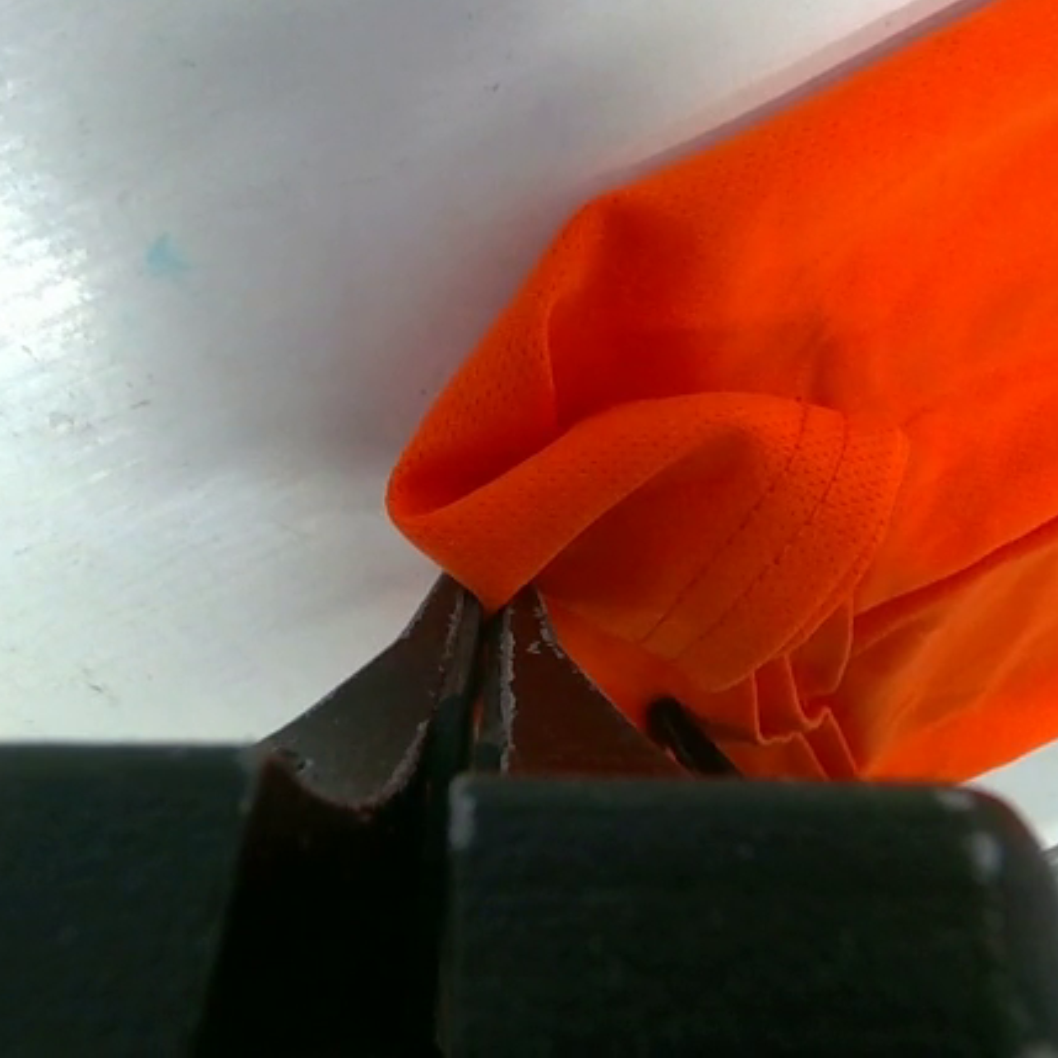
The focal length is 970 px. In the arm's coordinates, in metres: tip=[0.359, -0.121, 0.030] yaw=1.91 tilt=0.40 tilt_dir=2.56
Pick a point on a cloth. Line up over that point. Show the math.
Cloth: pixel (908, 353)
Spot straight below the gripper: (463, 508)
Offset right in the picture ~ 0.071 m
Offset up in the picture ~ 0.026 m
Picture right, in the arm's axes = (cos(yaw), sin(yaw)) = (cos(1.91), sin(1.91)) = (-0.333, 0.943)
Picture up, in the arm's axes = (-sin(yaw), cos(yaw)) = (-0.943, -0.333)
Move = offset right * picture right + offset up * picture up = 0.071 * (-0.333, 0.943) + 0.026 * (-0.943, -0.333) = (-0.048, 0.058) m
New position = tip + move = (0.359, -0.121) + (-0.048, 0.058) = (0.311, -0.063) m
Length of the move = sqrt((-0.048)**2 + 0.058**2) = 0.075 m
Lined up already (within 0.02 m)? 0.075 >= 0.02, so no
